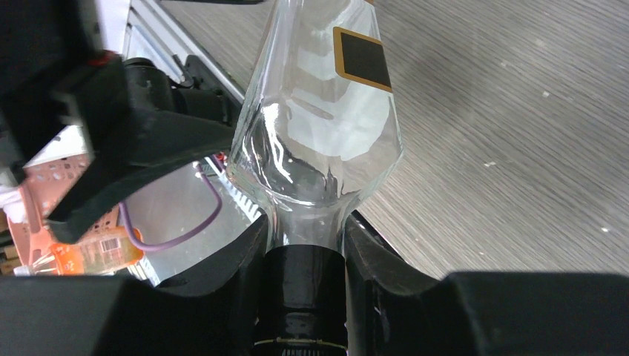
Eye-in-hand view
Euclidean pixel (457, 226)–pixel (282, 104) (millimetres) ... 195
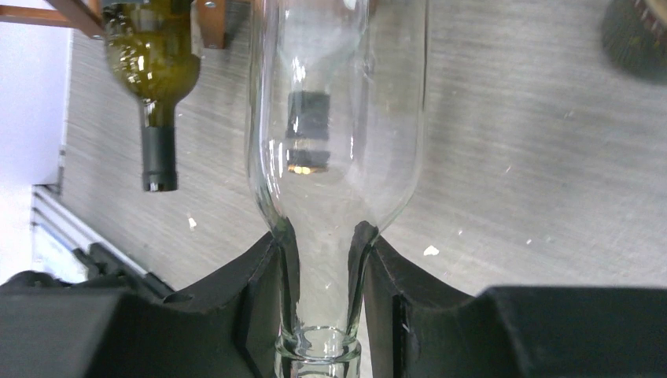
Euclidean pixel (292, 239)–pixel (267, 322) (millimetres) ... 25
